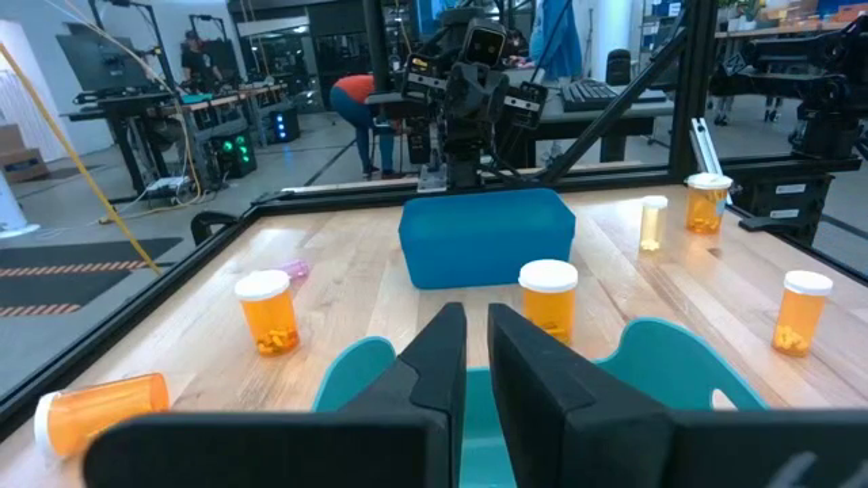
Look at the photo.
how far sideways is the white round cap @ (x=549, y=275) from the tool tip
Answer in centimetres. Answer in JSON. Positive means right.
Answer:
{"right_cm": 7.7}
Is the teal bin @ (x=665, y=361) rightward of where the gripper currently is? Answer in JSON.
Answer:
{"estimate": true}
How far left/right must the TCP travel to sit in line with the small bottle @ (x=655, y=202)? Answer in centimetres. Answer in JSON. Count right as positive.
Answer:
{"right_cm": 23.1}
